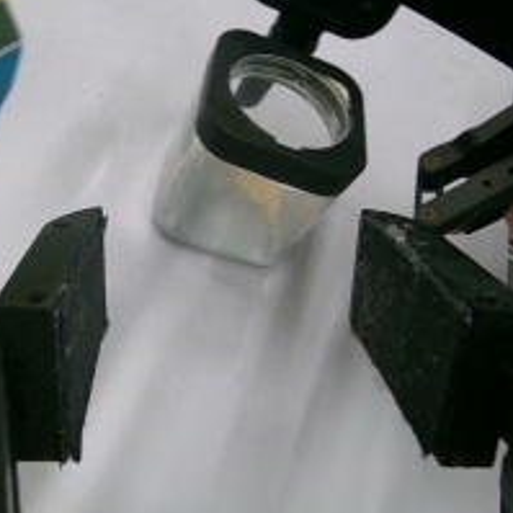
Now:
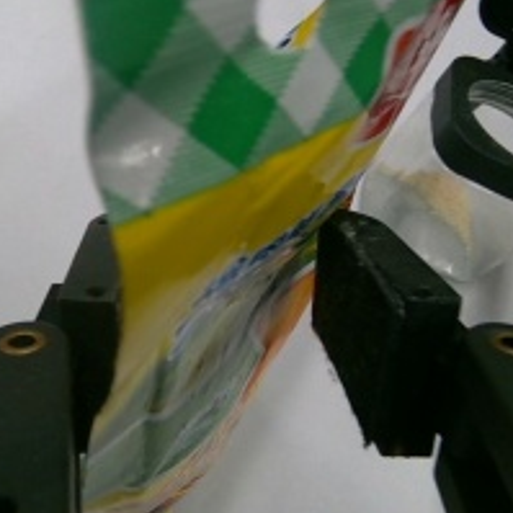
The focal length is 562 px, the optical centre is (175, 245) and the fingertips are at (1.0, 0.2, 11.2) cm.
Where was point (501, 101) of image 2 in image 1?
[282, 76]
